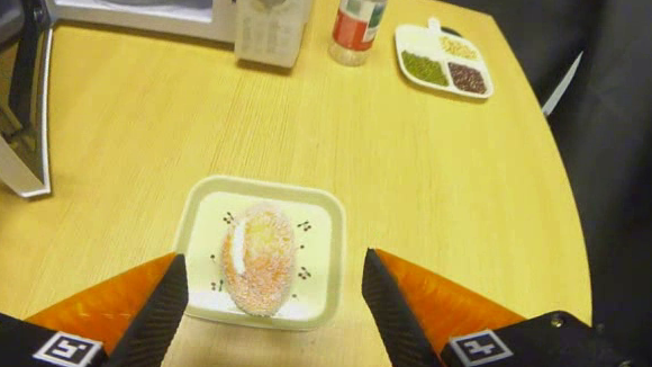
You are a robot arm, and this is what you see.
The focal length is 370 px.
Camera distance of the spot at pixel (432, 19)?
=> 57.9 cm
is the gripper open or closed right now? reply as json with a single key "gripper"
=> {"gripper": "open"}
For this photo, is the spot at pixel (530, 198) or the pale square plate located at (318, 239) closer to the camera?
=> The pale square plate located at (318, 239)
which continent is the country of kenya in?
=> kenya is in africa.
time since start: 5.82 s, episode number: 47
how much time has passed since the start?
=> 5.82 s
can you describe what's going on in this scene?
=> a two-fingered gripper with orange and black fingers is over a light wooden table, with a pale square plate holding an oval, bread-like item in front of it. farther back there's a small divided dish with green, dark and pale contents, a bottle with a red and white label, and part of a white appliance.
